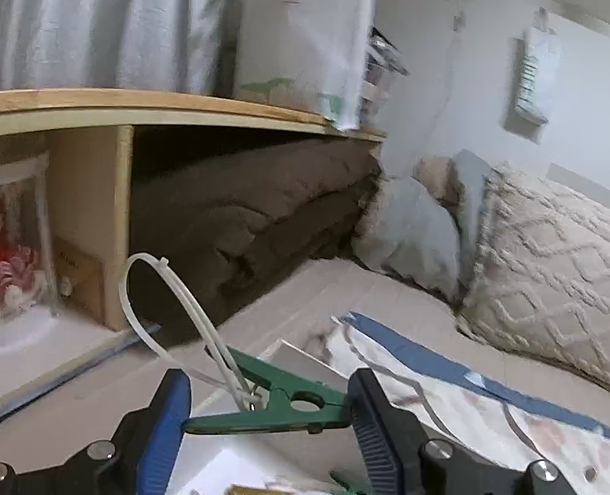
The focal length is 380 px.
In this picture, how far from the camera is pixel (48, 178)? Roughly is fine.
=> ~15 in.
Camera-to-pixel (289, 151) range? Roughly is fine.
=> ~25 in.
How far does the camera sit from pixel (72, 286)? Roughly is fine.
=> ~16 in.
is pixel (544, 402) further away than 30 in from cam
Return a boolean.
=> False
How much extra depth does pixel (555, 329) have over pixel (99, 322)? Roughly is fine.
=> ~9 in.
Distance of pixel (289, 151) relative to pixel (572, 238)? Roughly is fine.
=> ~24 in.
